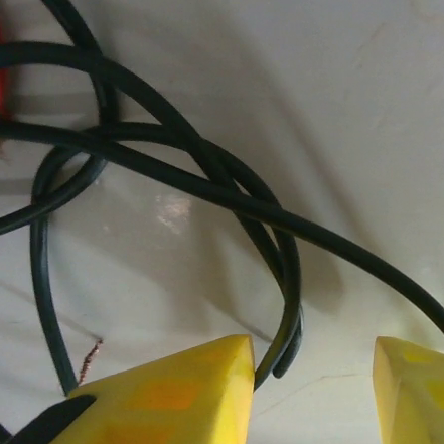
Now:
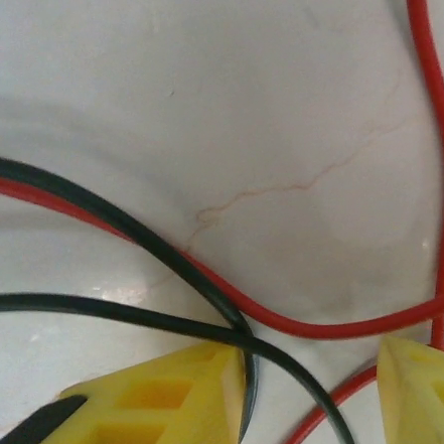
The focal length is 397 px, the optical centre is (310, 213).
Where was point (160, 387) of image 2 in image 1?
on the gripper
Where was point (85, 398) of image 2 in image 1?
on the gripper
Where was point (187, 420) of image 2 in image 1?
on the gripper
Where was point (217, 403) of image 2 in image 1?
on the gripper
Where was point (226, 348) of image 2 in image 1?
on the gripper
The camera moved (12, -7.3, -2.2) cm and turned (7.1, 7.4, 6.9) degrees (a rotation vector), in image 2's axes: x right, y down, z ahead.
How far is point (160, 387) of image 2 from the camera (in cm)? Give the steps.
In image 1: it moves with the camera, so can't triangulate
Estimated depth ≈ 7.2 cm
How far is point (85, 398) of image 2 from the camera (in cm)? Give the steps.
In image 1: it moves with the camera, so can't triangulate
Estimated depth ≈ 6.4 cm
